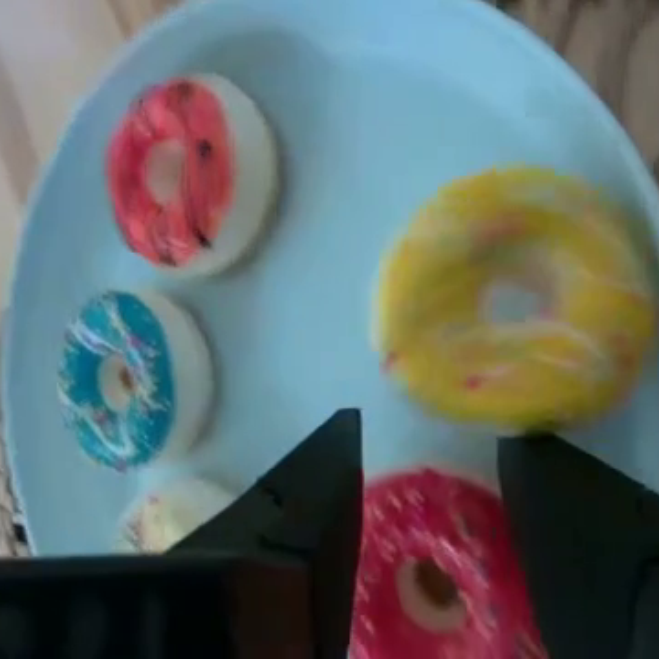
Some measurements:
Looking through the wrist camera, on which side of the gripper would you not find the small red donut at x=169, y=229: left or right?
right
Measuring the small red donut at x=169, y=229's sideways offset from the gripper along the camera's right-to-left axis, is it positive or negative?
positive
